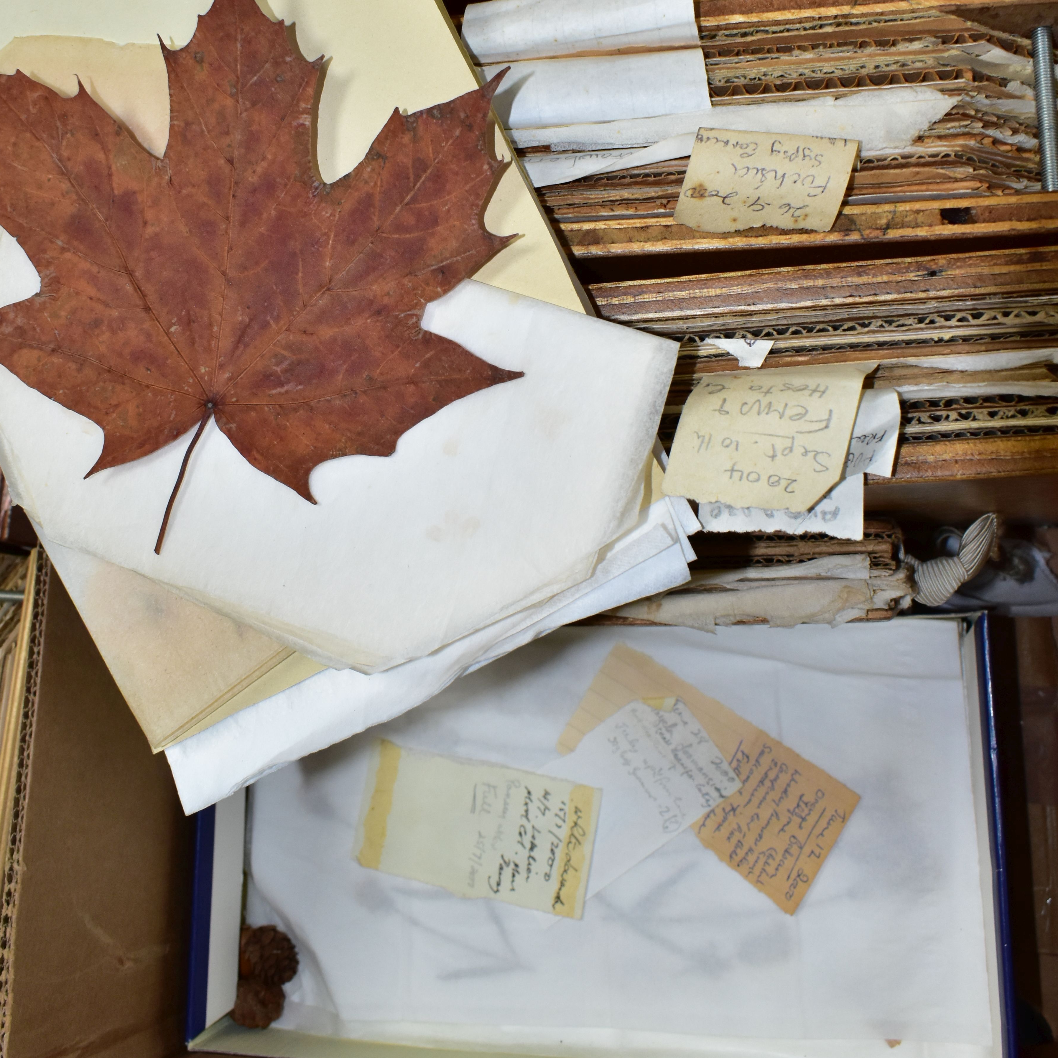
Q1. How far does the white tissue paper sheet @ (673, 900) lie from the point of view of this shot in cm?
A1. 60.3 centimetres

Q2. Who's closer to the camera, the point at (521, 334) or the point at (383, 820)?
A2. The point at (521, 334)

Q3. Using depth, how far is the dried plant specimen @ (238, 256) from the white tissue paper sheet @ (673, 900) in cm?
A3. 39.6 centimetres

Q4. What's the distance to the dried plant specimen @ (238, 256) from the camera position in cm?
A4. 40.7 centimetres

Q5. What's the depth to the point at (208, 244) in cm?
A5. 40.9 centimetres

Q6. What is the distance between the camera and the point at (727, 415) in cm?
A6. 42.4 centimetres

